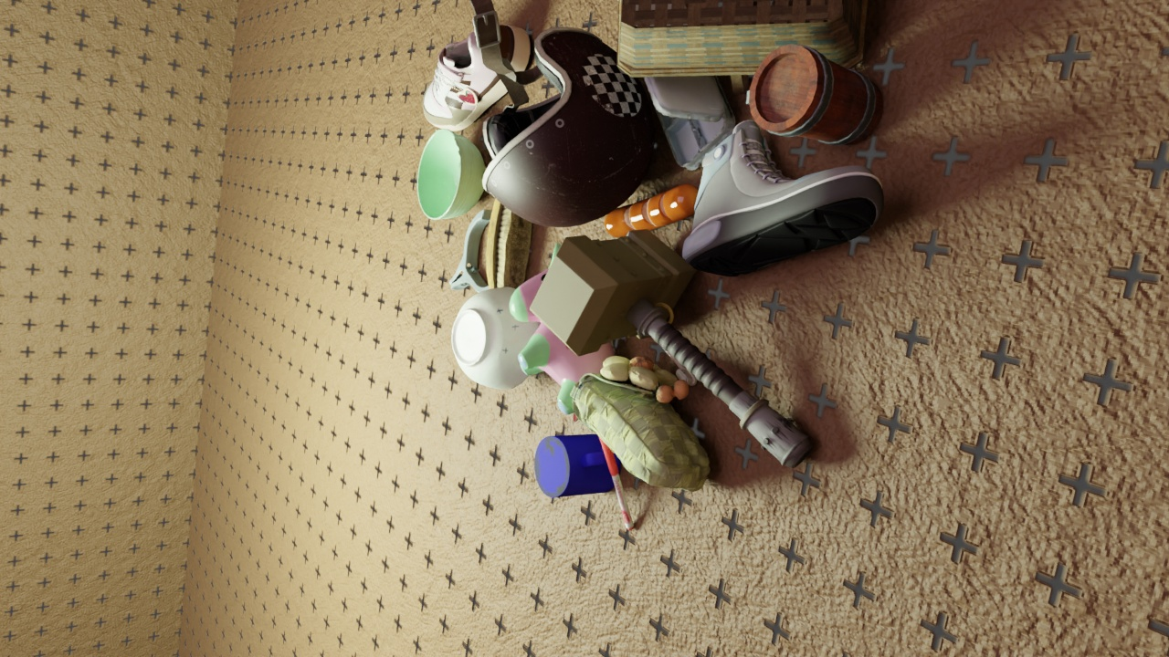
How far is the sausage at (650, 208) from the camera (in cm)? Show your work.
Opposite edges: (604, 227), (697, 192)
Real size ≈ 12.2 cm
Apparent size = √((697 - 604)² + (227 - 192)²) = 99 px
Focal length ≈ 840 px
Distance = focal length × real size / apparent size = 840 × 12.2 / 99 = 103.5 cm
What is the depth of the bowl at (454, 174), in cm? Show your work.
Opposite edges: (445, 129), (445, 220)
Real size ≈ 15.1 cm
Apparent size = 220 - 129 = 91 px
Distance = focal length × real size / apparent size = 840 × 15.1 / 91 = 139.4 cm
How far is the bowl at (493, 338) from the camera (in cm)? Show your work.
Opposite edges: (495, 288), (495, 389)
Real size ≈ 14.8 cm
Apparent size = 389 - 288 = 101 px
Distance = focal length × real size / apparent size = 840 × 14.8 / 101 = 123.1 cm
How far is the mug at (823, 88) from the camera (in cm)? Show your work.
Opposite edges: (747, 94), (882, 94)
Real size ≈ 13.1 cm
Apparent size = 882 - 747 = 135 px
Distance = focal length × real size / apparent size = 840 × 13.1 / 135 = 81.5 cm
